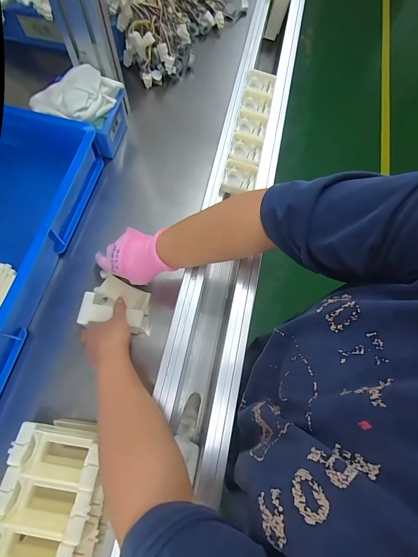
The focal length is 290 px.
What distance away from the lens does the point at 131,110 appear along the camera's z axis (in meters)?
0.689

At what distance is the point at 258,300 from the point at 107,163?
2.690ft

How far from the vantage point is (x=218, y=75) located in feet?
2.412

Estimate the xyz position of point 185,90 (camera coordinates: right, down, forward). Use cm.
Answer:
(-6.0, -47.4, 73.6)

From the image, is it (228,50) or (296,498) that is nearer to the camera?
(296,498)

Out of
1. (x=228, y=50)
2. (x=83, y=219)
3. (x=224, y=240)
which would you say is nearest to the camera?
(x=224, y=240)

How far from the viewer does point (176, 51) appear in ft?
2.305

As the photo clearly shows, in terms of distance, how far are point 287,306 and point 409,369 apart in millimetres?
1074

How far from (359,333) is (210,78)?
2.455 ft

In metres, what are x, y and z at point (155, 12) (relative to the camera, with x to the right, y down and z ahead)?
(-0.118, -0.588, 0.645)

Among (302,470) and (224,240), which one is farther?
(224,240)

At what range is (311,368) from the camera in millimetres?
243

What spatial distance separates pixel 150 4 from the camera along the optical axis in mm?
636

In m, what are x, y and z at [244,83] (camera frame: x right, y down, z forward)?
(0.064, -0.349, 0.524)

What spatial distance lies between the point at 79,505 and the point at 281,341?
29.7cm

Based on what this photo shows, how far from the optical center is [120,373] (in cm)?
33.8

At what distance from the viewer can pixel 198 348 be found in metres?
0.509

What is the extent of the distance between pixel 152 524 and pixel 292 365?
0.526 feet

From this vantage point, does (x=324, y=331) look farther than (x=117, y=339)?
No

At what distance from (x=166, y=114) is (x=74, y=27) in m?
0.245

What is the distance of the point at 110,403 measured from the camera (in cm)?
30.7

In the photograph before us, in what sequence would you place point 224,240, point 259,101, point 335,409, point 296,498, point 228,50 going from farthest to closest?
1. point 228,50
2. point 259,101
3. point 224,240
4. point 335,409
5. point 296,498

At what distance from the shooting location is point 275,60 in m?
0.752
